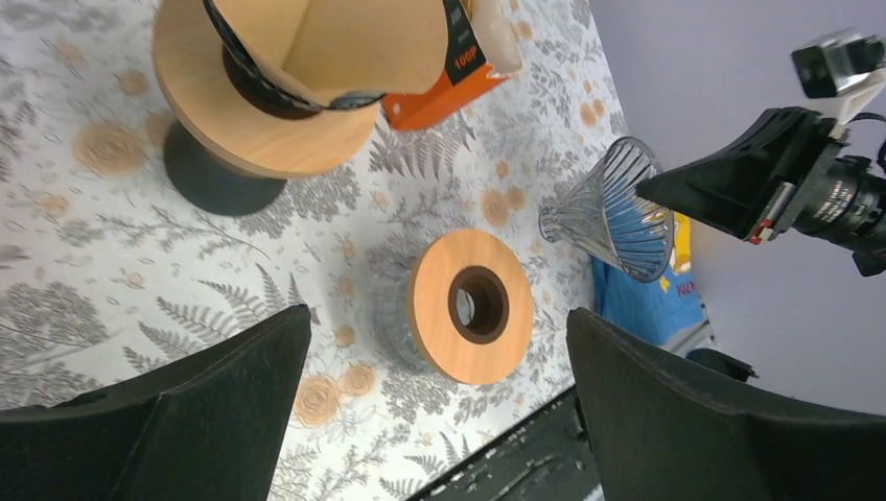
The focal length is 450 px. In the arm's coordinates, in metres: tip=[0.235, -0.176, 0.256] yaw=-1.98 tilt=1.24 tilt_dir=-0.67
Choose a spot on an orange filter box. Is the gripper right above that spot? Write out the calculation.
Orange filter box: at (484, 62)
Where the gripper would land: (248, 350)
Gap right in the picture ≈ 0.121 m
Gap up in the picture ≈ 0.228 m
Picture right, in the arm's axes = (cos(yaw), sin(yaw)) = (cos(-1.98), sin(-1.98)) = (-0.398, -0.917)
Picture up, in the arm's axes = (-sin(yaw), cos(yaw)) = (0.917, -0.398)
Move = gap right × picture right + gap up × picture up = 0.121 × (-0.398, -0.917) + 0.228 × (0.917, -0.398) = (0.161, -0.202) m
Target = tip + move = (0.235, -0.176) + (0.161, -0.202) = (0.396, -0.378) m
Distance to move = √(0.161² + (-0.202)²) = 0.258 m
Lined up (within 0.02 m)? 0.258 ≥ 0.02, so no
